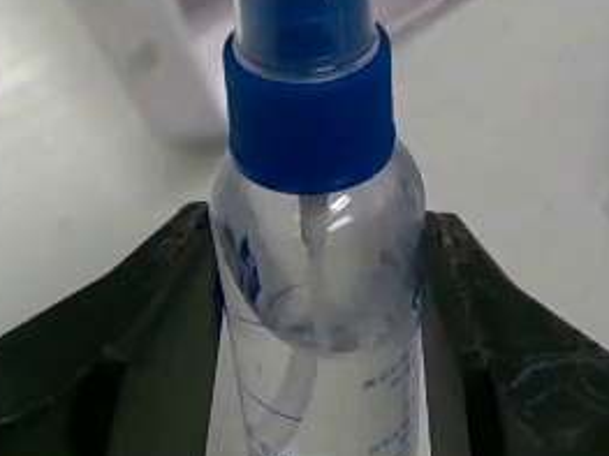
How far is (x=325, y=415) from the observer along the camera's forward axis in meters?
0.151

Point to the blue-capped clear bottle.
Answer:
(309,327)

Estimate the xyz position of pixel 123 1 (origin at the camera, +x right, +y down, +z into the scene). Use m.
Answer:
(-0.053, -0.066, 0.263)

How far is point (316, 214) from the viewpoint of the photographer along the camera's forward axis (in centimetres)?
12.9

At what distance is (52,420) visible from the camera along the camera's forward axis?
0.069m

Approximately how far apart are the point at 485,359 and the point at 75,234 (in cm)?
24.5

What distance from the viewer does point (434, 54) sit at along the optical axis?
1.200ft

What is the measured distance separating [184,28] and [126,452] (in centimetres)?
17.1

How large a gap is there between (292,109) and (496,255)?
0.270 m

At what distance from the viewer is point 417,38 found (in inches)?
14.28

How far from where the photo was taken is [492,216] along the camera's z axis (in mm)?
374

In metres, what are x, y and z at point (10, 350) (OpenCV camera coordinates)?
(-0.028, 0.011, 0.090)

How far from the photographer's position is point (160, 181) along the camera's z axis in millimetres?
323

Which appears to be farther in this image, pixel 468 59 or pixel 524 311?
pixel 468 59

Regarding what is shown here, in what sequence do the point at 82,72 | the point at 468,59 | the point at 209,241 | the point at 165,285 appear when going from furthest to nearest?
the point at 468,59 > the point at 82,72 > the point at 209,241 > the point at 165,285

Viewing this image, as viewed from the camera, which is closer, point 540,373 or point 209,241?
point 540,373

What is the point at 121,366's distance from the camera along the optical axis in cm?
8.6

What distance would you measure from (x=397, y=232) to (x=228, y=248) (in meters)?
0.026
